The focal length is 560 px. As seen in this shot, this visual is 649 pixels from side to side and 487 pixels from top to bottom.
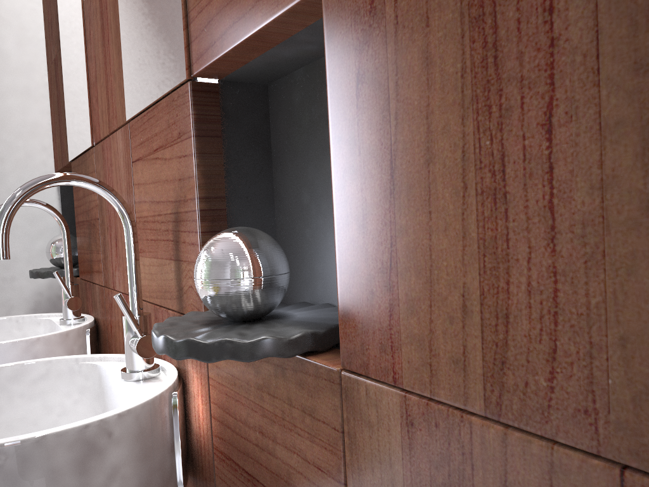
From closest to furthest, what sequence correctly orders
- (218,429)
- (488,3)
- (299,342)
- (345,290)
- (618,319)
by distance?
(618,319)
(488,3)
(345,290)
(299,342)
(218,429)

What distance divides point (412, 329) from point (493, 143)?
0.47 feet

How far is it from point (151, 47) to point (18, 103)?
1.13m

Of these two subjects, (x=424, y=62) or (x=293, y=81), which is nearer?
(x=424, y=62)

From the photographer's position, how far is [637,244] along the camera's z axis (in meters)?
0.26

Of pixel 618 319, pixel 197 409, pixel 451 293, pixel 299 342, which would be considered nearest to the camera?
pixel 618 319

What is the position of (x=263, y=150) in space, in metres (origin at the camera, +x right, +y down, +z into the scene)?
(-0.09, -0.13, 0.79)

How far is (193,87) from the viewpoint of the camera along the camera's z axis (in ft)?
2.41

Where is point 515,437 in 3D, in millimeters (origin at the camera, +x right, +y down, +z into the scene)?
(111, 113, 328)

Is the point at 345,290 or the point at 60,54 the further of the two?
the point at 60,54

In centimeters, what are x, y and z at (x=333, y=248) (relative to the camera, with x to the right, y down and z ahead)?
(1, 1, 68)

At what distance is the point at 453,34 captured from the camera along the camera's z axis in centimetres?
35

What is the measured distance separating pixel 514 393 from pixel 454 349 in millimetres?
50

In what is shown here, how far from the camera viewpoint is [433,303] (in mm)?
377

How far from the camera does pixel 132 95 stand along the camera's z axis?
3.12ft

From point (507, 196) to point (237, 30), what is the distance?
40cm

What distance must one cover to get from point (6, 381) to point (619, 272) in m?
0.96

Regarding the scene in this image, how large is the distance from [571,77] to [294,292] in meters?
0.54

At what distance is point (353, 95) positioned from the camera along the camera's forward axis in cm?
44

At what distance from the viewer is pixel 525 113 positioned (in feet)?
1.00

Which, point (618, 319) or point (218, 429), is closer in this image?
point (618, 319)

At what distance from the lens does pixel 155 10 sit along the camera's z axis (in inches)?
32.0

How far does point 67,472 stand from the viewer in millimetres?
615
